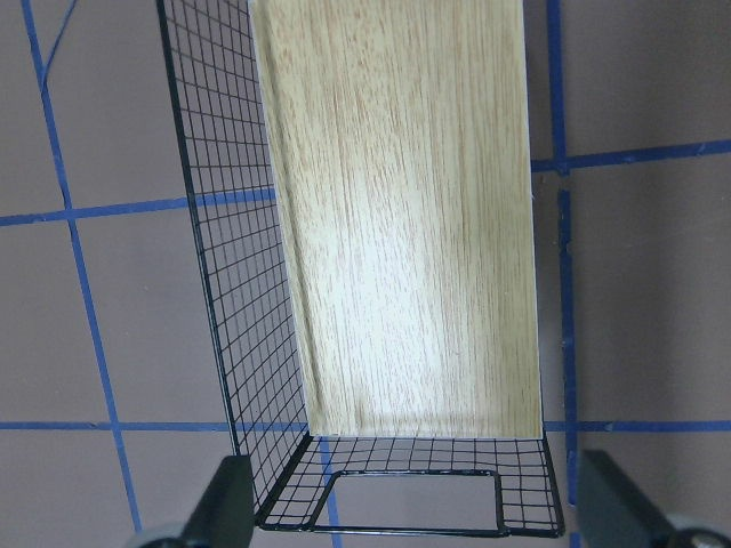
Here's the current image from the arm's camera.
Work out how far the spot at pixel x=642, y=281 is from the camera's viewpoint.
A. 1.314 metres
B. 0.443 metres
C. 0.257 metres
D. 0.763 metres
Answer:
B.
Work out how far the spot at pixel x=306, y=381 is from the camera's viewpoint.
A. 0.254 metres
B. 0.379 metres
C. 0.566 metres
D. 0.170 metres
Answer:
B.
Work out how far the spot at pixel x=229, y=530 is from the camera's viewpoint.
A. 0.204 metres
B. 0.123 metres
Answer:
B.
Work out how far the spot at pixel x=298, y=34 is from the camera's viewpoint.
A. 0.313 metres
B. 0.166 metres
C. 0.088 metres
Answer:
A.
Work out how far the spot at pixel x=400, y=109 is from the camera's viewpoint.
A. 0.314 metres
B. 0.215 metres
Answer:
A.
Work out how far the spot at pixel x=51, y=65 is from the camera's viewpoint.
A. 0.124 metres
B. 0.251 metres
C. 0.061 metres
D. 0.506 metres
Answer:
D.
